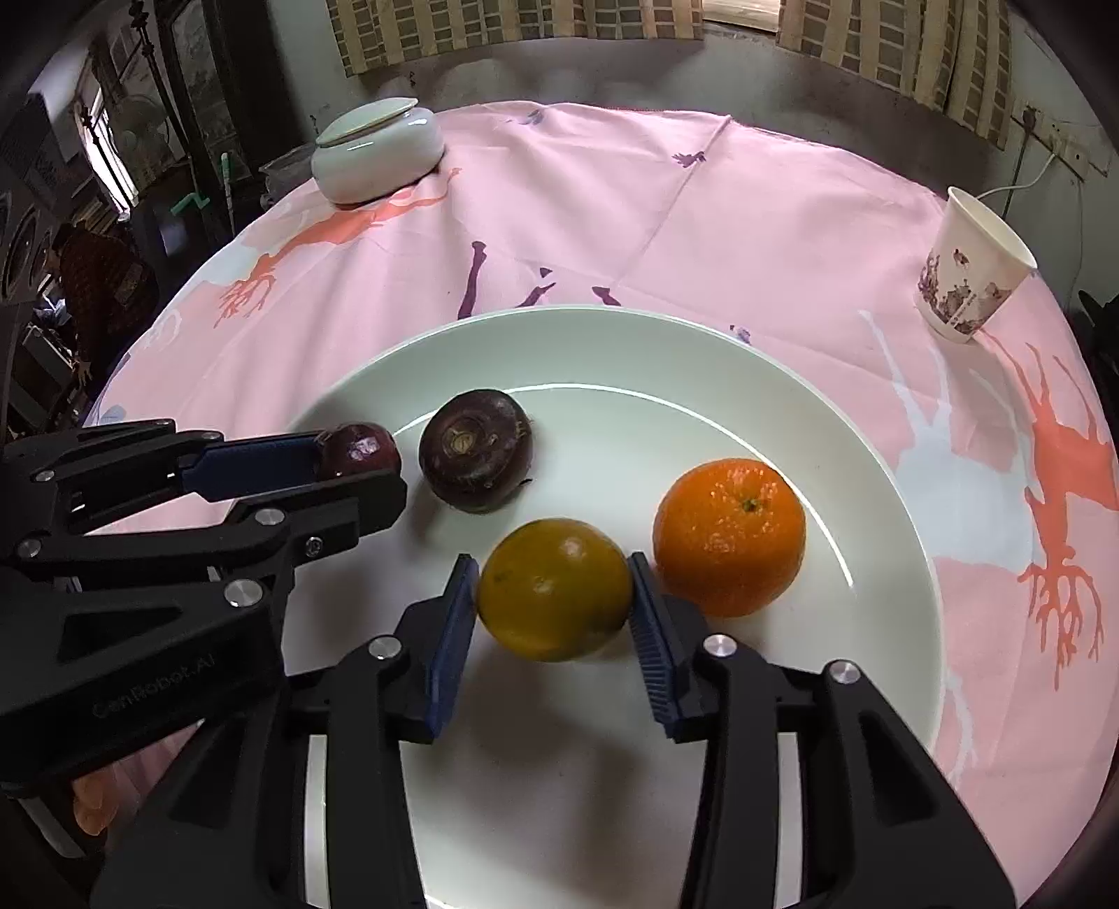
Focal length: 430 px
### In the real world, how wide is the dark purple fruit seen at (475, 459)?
4.3 cm

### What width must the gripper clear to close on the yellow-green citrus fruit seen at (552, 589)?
3.9 cm

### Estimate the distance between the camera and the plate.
14.8 cm

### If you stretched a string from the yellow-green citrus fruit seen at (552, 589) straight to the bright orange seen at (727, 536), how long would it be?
4.6 cm

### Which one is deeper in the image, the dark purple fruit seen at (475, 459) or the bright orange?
the dark purple fruit

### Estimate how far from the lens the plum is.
12.0 cm

